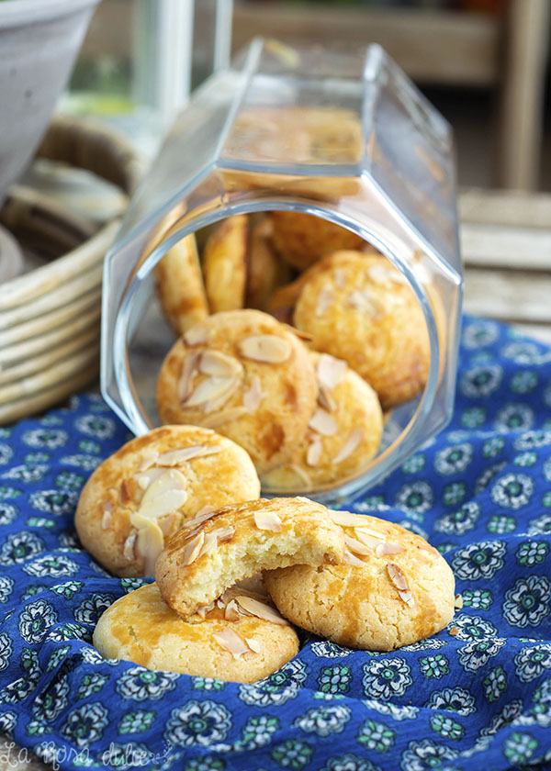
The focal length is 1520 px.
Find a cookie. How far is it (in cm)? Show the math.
Location: (197, 637)
Edges: (96, 628), (297, 644)
Size in the image = √((297 − 96)² + (644 − 628)²) = 202 px
Real size ≈ 6.0 cm
Distance = focal length × real size / size in the image = 1520 × 6.0 / 202 = 45.1 cm
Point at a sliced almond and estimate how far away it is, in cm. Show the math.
Location: (186, 454)
Edges: (157, 461), (220, 447)
Size in the image = √((220 − 157)² + (461 − 447)²) = 65 px
Real size ≈ 2.2 cm
Distance = focal length × real size / size in the image = 1520 × 2.2 / 65 = 51.4 cm
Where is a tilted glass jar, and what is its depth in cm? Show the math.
Location: (303, 168)
Edges: (112, 407), (413, 87)
Size in the image = √((413 − 112)² + (407 − 87)²) = 439 px
Real size ≈ 16.9 cm
Distance = focal length × real size / size in the image = 1520 × 16.9 / 439 = 58.5 cm
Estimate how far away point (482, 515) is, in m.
0.554
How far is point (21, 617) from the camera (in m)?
0.478
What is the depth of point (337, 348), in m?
0.580
